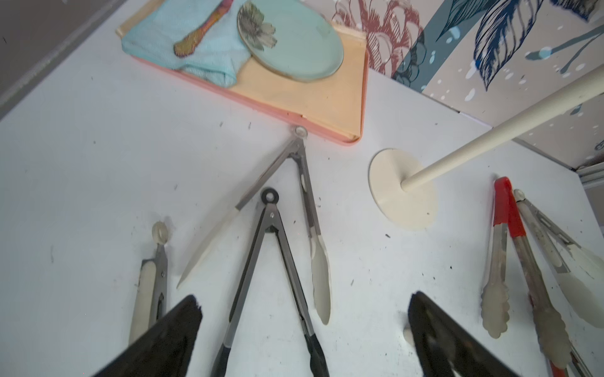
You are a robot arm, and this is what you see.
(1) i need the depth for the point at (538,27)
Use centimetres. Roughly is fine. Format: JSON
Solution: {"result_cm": 41}
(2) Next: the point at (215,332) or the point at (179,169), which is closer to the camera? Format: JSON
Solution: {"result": "point at (215,332)"}
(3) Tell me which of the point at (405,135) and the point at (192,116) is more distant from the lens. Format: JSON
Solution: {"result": "point at (405,135)"}
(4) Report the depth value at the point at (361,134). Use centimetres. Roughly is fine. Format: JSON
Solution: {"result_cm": 37}
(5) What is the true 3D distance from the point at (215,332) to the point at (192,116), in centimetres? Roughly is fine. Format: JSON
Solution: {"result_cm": 25}
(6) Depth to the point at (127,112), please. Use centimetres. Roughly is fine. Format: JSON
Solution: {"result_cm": 27}
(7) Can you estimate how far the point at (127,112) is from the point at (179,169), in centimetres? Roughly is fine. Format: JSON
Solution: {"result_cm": 10}
